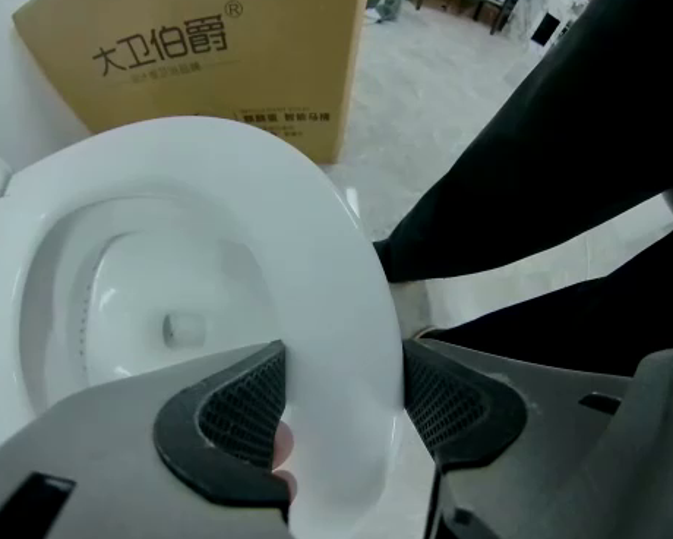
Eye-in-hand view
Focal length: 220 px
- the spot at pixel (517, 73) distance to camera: 34.8 inches.
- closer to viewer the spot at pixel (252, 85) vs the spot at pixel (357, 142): The spot at pixel (252, 85).
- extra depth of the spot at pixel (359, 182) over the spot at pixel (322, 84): 9.6 inches.
